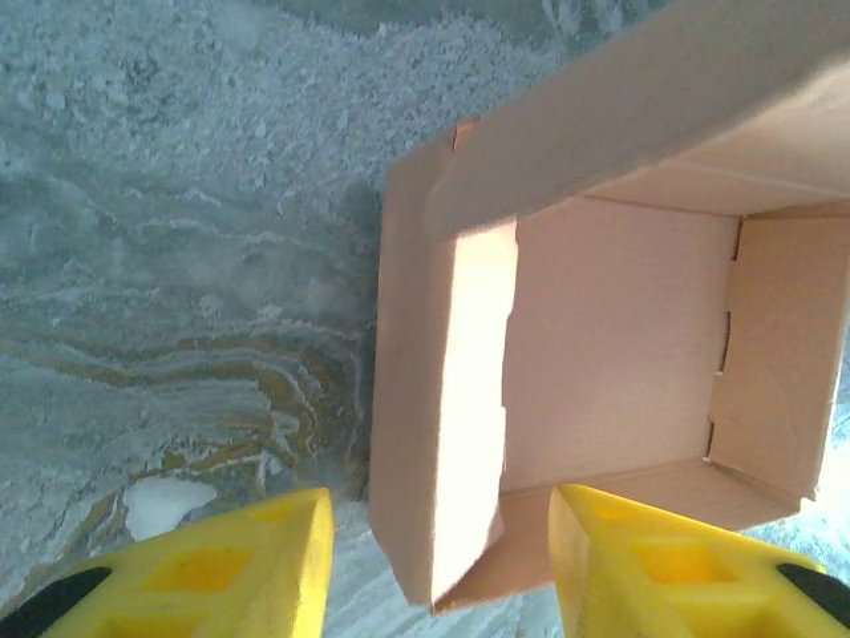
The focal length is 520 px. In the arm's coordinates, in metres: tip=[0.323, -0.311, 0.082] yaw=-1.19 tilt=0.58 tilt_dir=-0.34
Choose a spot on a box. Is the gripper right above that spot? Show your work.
Box: pixel (612, 293)
Going straight down, the gripper lands at: (373, 455)
Error right in the picture ≈ 0.089 m
Error up in the picture ≈ 0.041 m
Picture right, in the arm's axes = (cos(yaw), sin(yaw)) = (cos(-1.19), sin(-1.19)) = (0.372, -0.928)
Picture up, in the arm's axes = (-sin(yaw), cos(yaw)) = (0.928, 0.372)
Move = error right · picture right + error up · picture up = 0.089 · (0.372, -0.928) + 0.041 · (0.928, 0.372) = (0.071, -0.067) m
Goal = tip + move = (0.323, -0.311) + (0.071, -0.067) = (0.394, -0.378) m
Distance to move = √(0.071² + (-0.067)²) = 0.098 m
Lined up (within 0.02 m)? 0.098 ≥ 0.02, so no
